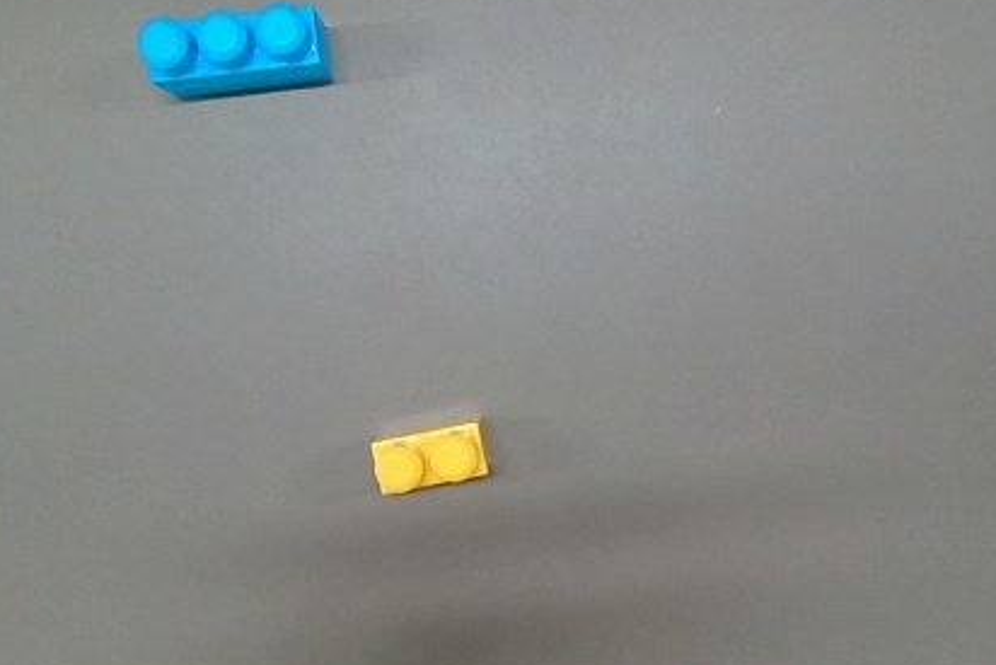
Question: Can I get the width of the blue three-stud brick (inches)?
Answer: 1.8

Question: Before I go further, how long is the blue three-stud brick (inches)?
Answer: 3.8

Question: Any idea how far the blue three-stud brick located at (x=271, y=49) is from the yellow block located at (x=446, y=455) (inches)?
Answer: 9.5

